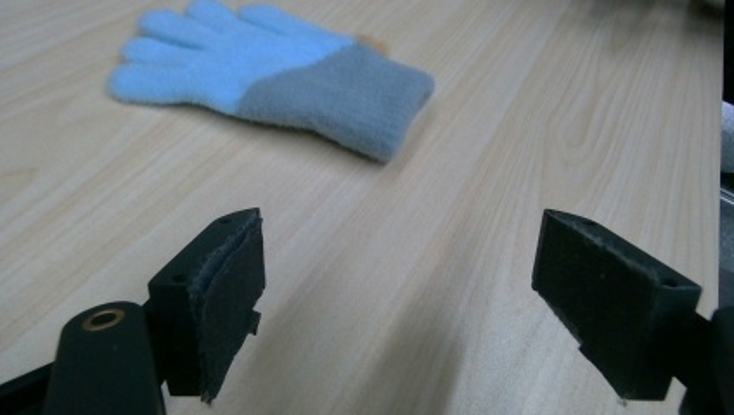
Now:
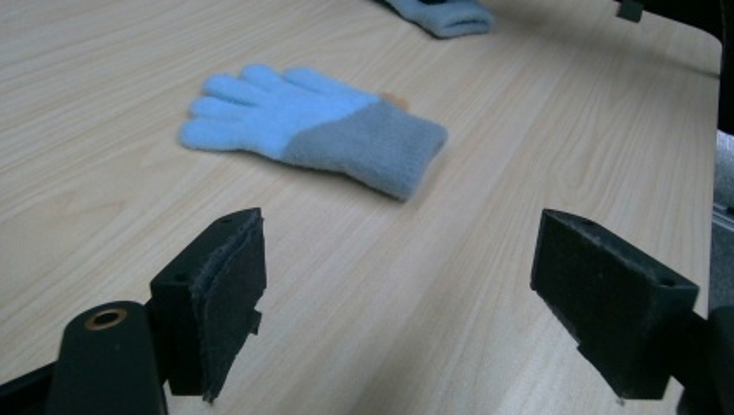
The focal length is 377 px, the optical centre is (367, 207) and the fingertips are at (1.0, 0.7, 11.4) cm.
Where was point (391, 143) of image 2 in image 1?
[369, 94]
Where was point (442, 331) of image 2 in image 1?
[430, 316]
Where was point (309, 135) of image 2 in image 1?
[269, 85]
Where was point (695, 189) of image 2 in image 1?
[702, 147]
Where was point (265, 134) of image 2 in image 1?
[216, 83]
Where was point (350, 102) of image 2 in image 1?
[320, 46]
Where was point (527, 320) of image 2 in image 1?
[526, 301]
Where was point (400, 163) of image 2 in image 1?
[380, 118]
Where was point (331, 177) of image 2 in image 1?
[297, 135]
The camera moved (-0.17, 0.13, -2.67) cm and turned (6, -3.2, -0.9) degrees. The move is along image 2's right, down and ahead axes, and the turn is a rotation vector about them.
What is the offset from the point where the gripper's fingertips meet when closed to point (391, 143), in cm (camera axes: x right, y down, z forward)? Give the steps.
Match in image 1: (369, 94)
Lens distortion: small
Corrected for the turn = (369, 94) rotated by (-6, 3.2, 0.9) degrees = (391, 136)
Shift in y = 136 − 143 = -7 px, too small to triangulate
Depth ≈ 18.5 cm
Right of the camera = (x − centre x) × depth ÷ focal length = (391 − 367) × 18.5 ÷ 377 = 1.2 cm
Down from the camera = (y − centre y) × depth ÷ focal length = (143 − 207) × 18.5 ÷ 377 = -3.1 cm
Offset = (right, down, depth) − fingertips = (1.2, -3.1, 18.5) − (1.0, 0.7, 11.4) = (0.2, -3.8, 7.1) cm
Between the fingers? no
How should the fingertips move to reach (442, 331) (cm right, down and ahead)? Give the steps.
Match in image 1: (430, 316)
Lens distortion: small
Corrected for the turn = (430, 316) rotated by (-6, 3.2, 0.9) degrees = (453, 363)
Shift in y = 363 − 331 = 32 px
Pixels from centre = 363 − 207 = 156 px
Depth = (focal length × move down − pixels from centre × move ahead) ÷ shift = (377 × 0.13 − 156 × (-2.67)) ÷ 32 = (49.01 − (-416.52)) ÷ 32 = 465.53 ÷ 32 = 14.5 cm
Right of the camera = (x − centre x) × depth ÷ focal length = (442 − 367) × 14.5 ÷ 377 = 2.9 cm
Down from the camera = (y − centre y) × depth ÷ focal length = (331 − 207) × 14.5 ÷ 377 = 4.8 cm
Offset = (right, down, depth) − fingertips = (2.9, 4.8, 14.5) − (1.0, 0.7, 11.4) = (1.9, 4.1, 3.1) cm
Between the fingers? no
